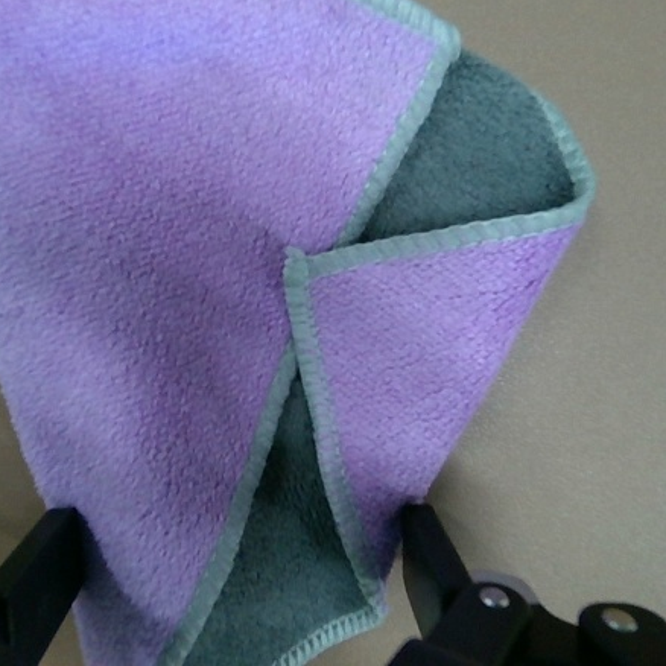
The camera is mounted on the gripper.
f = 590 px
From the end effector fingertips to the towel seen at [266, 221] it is 8 cm.
